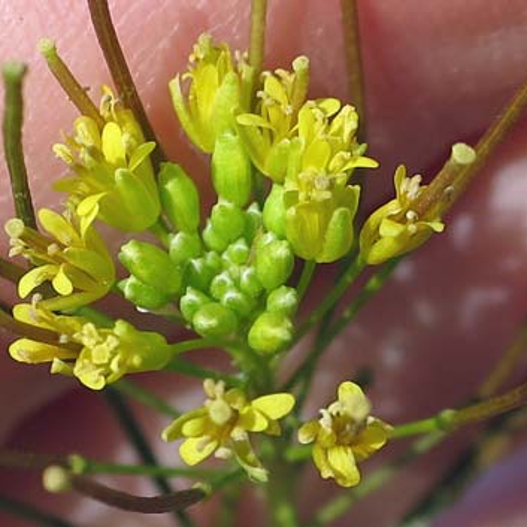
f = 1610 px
Depth reading at the flower cluster at x=212, y=251?
A) 52 mm
B) 113 mm
C) 11 mm
D) 24 mm
A) 52 mm
Find the distance between the thin stalk at x=17, y=142 and the camera.
A) 100 mm
B) 413 mm
C) 203 mm
D) 49 mm
D) 49 mm
How far is the spot at pixel x=175, y=184 from where the picture was taken?
A) 52 mm
B) 104 mm
A) 52 mm
what is distance between the thin stalk at x=17, y=142 and the flower cluster at x=212, y=251
Use millimetres. A rough figure will do.
7 mm
distance camera the spot at pixel x=235, y=253
A) 52 mm
B) 97 mm
A) 52 mm
What is the distance between the camera and the spot at pixel x=457, y=33?
A) 99 mm
B) 60 mm
B) 60 mm
Depth reading at the spot at pixel x=221, y=91?
A) 52 mm
B) 28 mm
A) 52 mm
